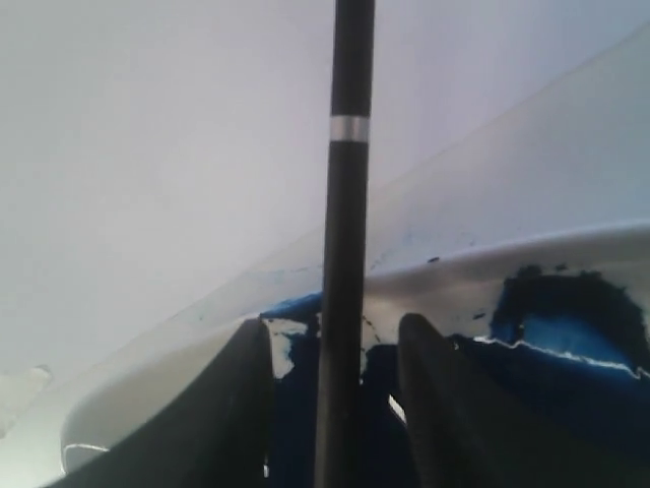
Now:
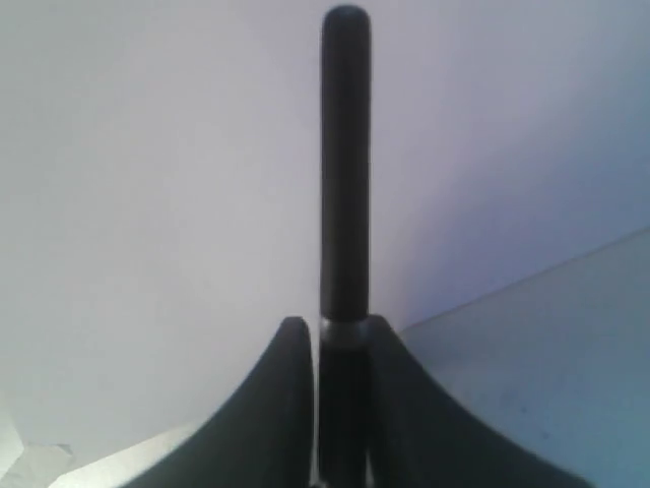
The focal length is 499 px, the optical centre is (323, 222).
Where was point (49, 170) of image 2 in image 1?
[44, 88]
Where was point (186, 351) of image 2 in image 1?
[177, 244]
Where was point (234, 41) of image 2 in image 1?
out of view
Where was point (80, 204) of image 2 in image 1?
[75, 117]
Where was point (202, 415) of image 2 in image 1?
[191, 304]
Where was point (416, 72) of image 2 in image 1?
out of view
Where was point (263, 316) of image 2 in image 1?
[252, 198]
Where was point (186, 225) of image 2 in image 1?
[180, 122]
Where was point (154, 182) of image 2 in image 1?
[151, 86]
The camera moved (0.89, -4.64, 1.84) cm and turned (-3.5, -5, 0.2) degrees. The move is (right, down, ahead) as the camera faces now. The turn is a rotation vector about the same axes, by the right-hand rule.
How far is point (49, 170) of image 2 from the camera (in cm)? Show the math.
Match in image 1: (44, 88)
Lens distortion: small
Without the rotation = (44, 88) rotated by (3.5, 5, -0.2) degrees = (94, 62)
Parallax in y = 62 - 170 = -108 px
Pixels from centre = 62 - 222 = -160 px
Depth = (focal length × move down - pixels from centre × move ahead) / parallax = (499 × (-4.64) - (-160) × 1.84) / (-108) = (-2315.36 - (-294.4)) / (-108) = -2020.96 / (-108) = 18.7 cm
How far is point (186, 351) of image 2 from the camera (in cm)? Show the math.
Match in image 1: (177, 244)
Lens distortion: small
Without the rotation = (177, 244) rotated by (3.5, 5, -0.2) degrees = (223, 214)
Parallax in y = 214 - 351 = -137 px
Pixels from centre = 214 - 222 = -8 px
Depth = (focal length × move down - pixels from centre × move ahead) / parallax = (499 × (-4.64) - (-8) × 1.84) / (-137) = (-2315.36 - (-14.72)) / (-137) = -2300.64 / (-137) = 16.8 cm
